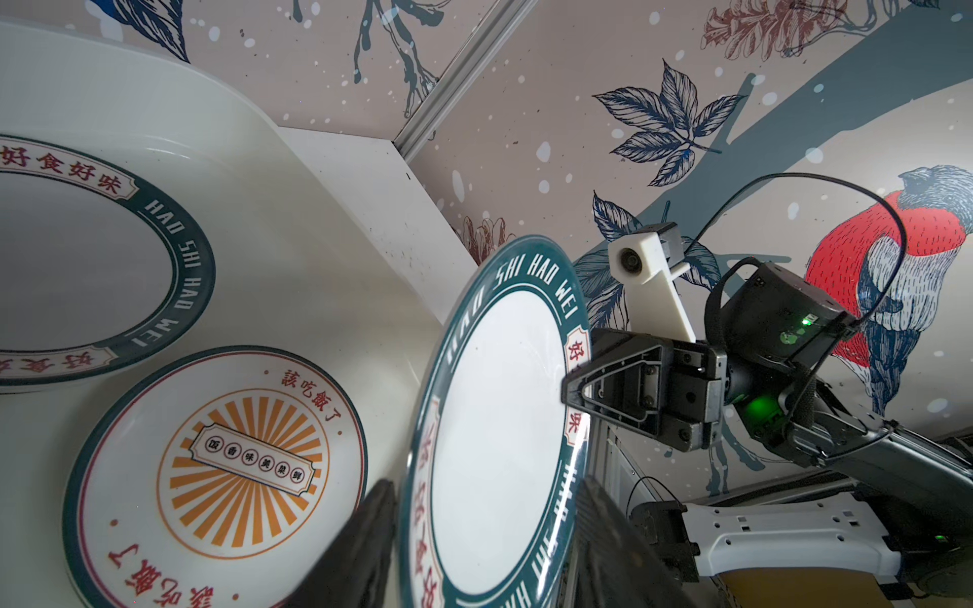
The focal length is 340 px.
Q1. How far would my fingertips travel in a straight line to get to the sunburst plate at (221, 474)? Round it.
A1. 0.25 m

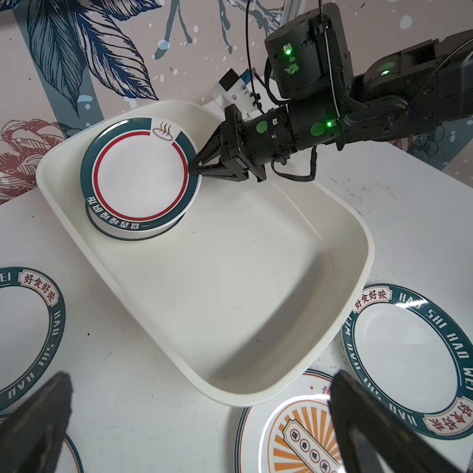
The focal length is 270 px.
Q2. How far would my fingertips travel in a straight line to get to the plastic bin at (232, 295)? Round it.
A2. 0.31 m

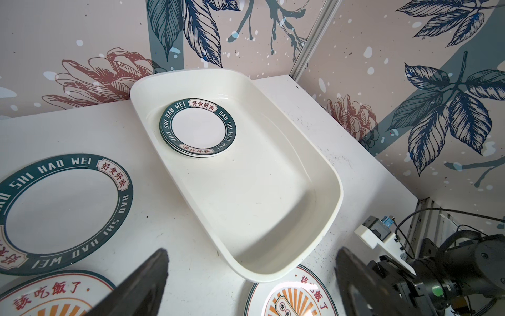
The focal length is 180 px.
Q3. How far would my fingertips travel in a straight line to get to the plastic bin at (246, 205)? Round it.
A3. 0.31 m

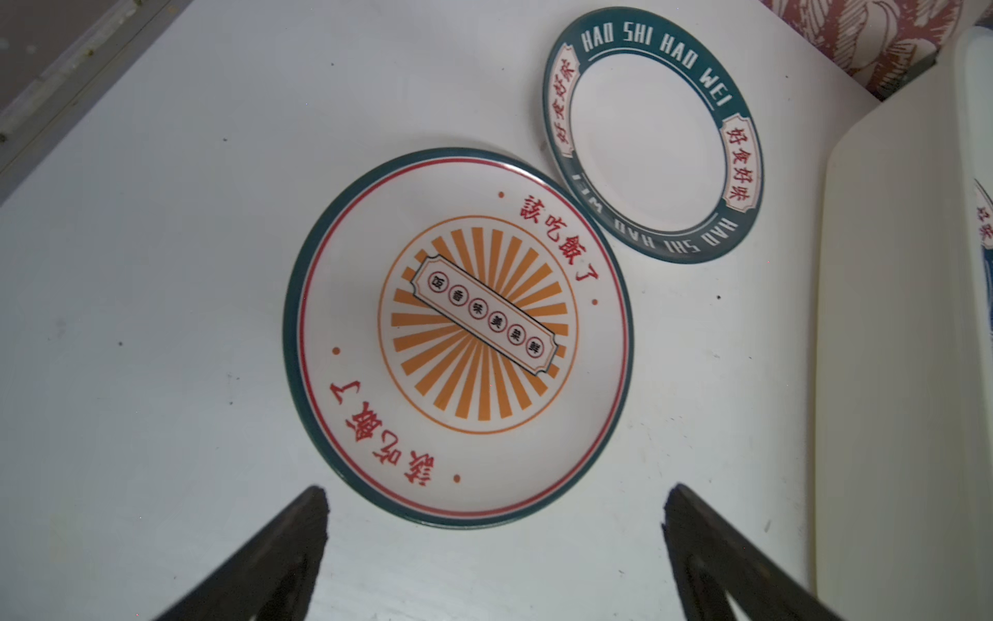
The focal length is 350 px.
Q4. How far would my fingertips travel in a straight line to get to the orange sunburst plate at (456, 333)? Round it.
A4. 0.10 m

